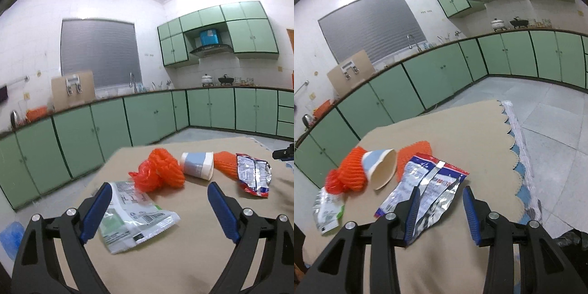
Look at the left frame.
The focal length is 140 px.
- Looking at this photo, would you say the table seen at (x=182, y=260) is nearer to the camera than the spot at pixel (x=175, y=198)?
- yes
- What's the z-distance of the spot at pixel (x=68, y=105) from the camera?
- 138.2 cm
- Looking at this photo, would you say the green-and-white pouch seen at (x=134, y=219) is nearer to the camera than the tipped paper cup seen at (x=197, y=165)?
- yes
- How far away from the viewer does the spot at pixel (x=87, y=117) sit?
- 137.3 cm
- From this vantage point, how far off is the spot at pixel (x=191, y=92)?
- 231.6 cm
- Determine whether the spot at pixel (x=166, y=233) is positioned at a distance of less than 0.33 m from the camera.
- yes
